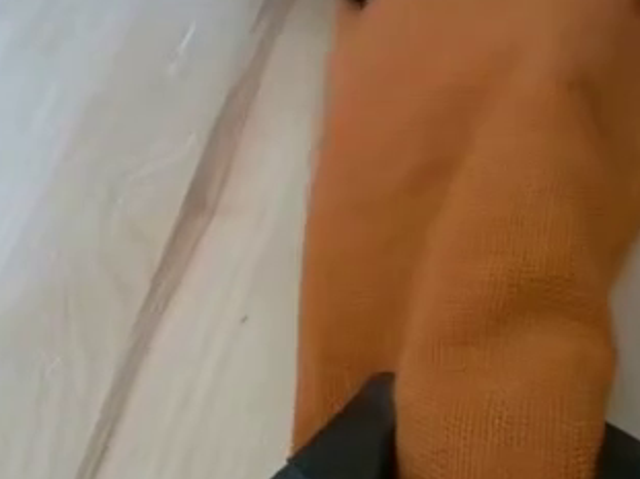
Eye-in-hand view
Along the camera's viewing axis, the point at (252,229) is 15.6cm out.
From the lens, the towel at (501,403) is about 8.2cm away.
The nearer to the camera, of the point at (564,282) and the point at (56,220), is the point at (564,282).
